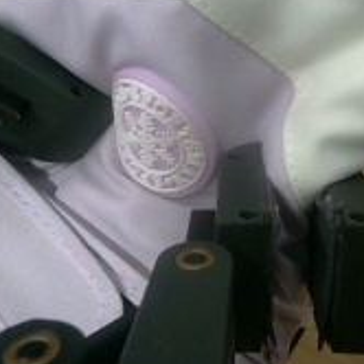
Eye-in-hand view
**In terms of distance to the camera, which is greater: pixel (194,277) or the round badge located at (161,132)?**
The round badge located at (161,132) is the farther one.

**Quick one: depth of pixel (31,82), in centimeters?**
It's 8.8 cm away.

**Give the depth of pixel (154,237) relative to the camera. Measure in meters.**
About 0.105 m.

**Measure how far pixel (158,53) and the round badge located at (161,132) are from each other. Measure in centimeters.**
Just about 1.5 cm.

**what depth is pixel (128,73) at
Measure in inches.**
Pixel (128,73) sits about 3.5 in away.

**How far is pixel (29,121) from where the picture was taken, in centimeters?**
It's about 9.3 cm away.

